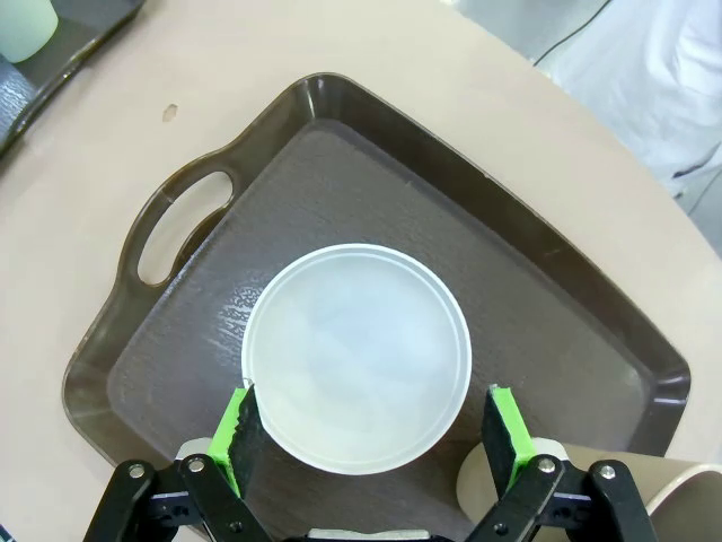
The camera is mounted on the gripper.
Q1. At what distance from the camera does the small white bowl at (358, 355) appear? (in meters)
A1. From where the picture was taken, the small white bowl at (358, 355) is about 0.223m away.

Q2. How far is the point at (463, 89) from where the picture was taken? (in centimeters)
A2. Looking through the camera, the point at (463, 89) is about 29.2cm away.

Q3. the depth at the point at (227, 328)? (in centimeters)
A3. The range from the camera to the point at (227, 328) is 23.8cm.

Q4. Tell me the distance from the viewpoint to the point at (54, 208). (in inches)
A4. The point at (54, 208) appears at a camera distance of 9.2in.

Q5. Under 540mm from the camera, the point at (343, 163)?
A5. yes

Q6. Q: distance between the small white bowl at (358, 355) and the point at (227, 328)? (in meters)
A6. The real-world distance between the small white bowl at (358, 355) and the point at (227, 328) is approximately 0.082m.

